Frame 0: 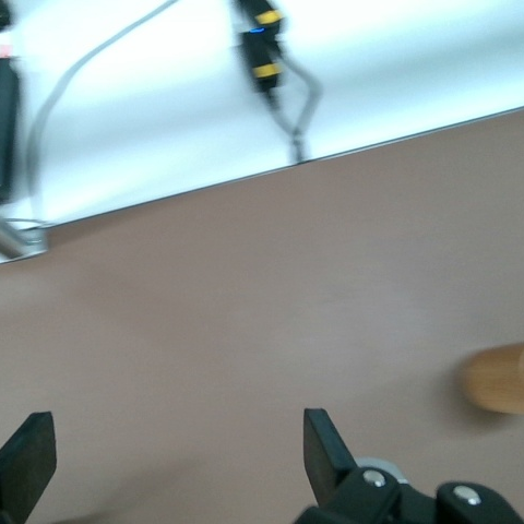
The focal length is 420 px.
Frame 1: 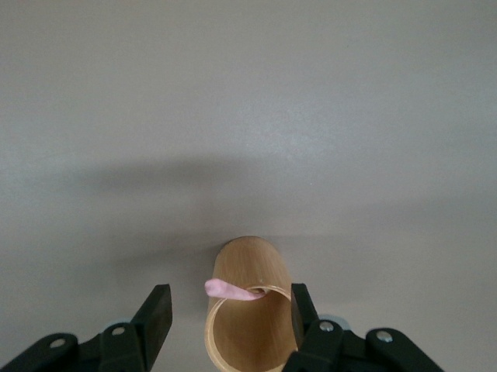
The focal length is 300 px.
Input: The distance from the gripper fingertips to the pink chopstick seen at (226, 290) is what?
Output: Distance from the claw tips to the pink chopstick seen at (226, 290) is estimated at 74 millimetres.
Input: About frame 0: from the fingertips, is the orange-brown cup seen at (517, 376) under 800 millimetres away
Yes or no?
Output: yes
